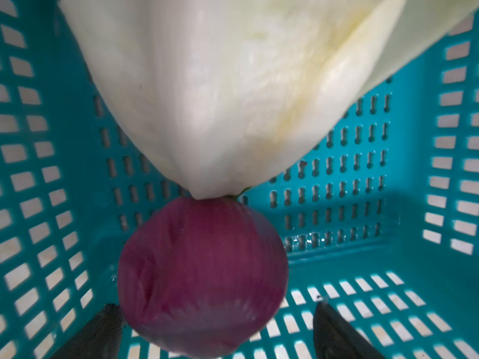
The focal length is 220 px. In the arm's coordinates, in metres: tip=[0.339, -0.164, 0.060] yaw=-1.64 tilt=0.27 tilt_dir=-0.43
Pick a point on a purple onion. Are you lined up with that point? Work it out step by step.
Purple onion: pixel (202, 277)
Going straight down, the gripper lands at: (212, 319)
Gap right in the image ≈ -0.005 m
Gap up in the image ≈ 0.027 m
Image right, in the arm's axes = (cos(yaw), sin(yaw)) = (cos(-1.64), sin(-1.64)) = (-0.069, -0.998)
Image up, in the arm's axes = (-sin(yaw), cos(yaw)) = (0.998, -0.069)
Move = gap right * image right + gap up * image up = -0.005 * (-0.069, -0.998) + 0.027 * (0.998, -0.069) = (0.027, 0.003) m
Goal = tip + move = (0.339, -0.164) + (0.027, 0.003) = (0.366, -0.161) m
Length of the move = sqrt(0.027^2 + 0.003^2) = 0.027 m
Lined up (within 0.02 m)? 0.027 >= 0.02, so no
